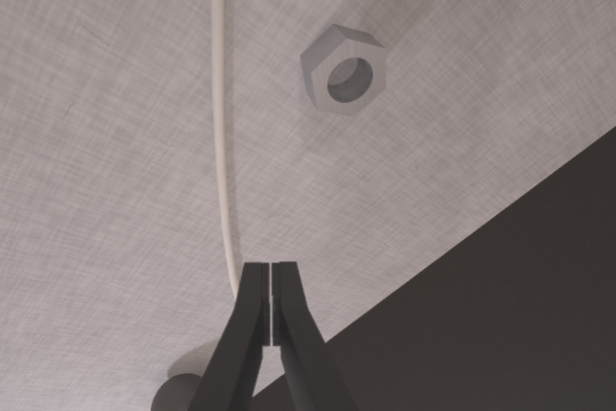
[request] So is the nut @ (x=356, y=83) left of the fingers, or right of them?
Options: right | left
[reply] right
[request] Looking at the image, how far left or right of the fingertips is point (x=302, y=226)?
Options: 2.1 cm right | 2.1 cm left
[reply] 2.1 cm right
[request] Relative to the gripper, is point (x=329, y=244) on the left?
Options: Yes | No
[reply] No
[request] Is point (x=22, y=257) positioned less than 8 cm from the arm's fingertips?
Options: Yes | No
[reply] No
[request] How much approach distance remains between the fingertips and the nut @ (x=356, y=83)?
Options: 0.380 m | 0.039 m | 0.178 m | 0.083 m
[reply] 0.083 m
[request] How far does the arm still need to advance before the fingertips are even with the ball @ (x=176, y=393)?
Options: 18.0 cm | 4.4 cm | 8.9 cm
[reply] 8.9 cm
